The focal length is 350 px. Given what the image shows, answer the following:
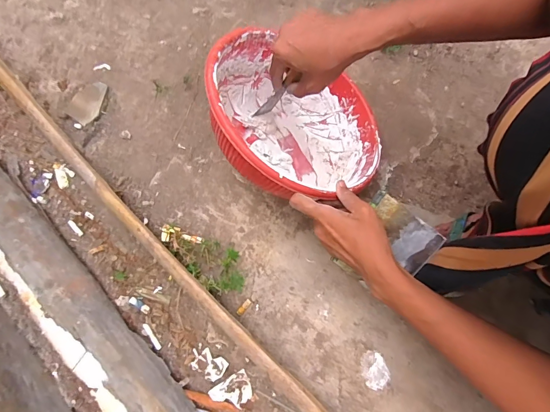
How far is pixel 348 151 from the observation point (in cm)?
54.7

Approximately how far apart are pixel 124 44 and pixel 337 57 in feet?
1.47

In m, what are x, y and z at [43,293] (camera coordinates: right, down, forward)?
(-0.303, 0.116, 0.495)

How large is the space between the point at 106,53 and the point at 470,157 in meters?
0.65

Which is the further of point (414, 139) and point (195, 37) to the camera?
point (195, 37)

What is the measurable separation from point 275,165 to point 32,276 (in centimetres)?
35.7

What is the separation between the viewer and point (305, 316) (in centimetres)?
52.4

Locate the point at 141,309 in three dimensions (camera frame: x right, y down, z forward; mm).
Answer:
(-192, 151, 533)

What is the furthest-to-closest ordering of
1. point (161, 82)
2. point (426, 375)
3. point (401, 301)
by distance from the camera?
1. point (161, 82)
2. point (426, 375)
3. point (401, 301)

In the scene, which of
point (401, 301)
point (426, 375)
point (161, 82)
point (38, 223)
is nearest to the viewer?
point (401, 301)

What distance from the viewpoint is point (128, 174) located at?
23.35 inches

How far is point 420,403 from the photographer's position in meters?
0.48

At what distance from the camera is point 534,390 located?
0.27m

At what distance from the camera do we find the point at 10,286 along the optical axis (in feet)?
1.69

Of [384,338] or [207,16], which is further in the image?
[207,16]

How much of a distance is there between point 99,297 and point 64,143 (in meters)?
0.23

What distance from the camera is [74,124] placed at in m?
0.62

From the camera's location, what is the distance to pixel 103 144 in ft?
2.01

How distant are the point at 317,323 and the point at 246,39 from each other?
417 millimetres

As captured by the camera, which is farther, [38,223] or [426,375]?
[38,223]

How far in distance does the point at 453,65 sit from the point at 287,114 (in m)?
0.31

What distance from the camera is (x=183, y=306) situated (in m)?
0.55

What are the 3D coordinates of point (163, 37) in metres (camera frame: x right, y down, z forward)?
(-0.198, -0.305, 0.656)
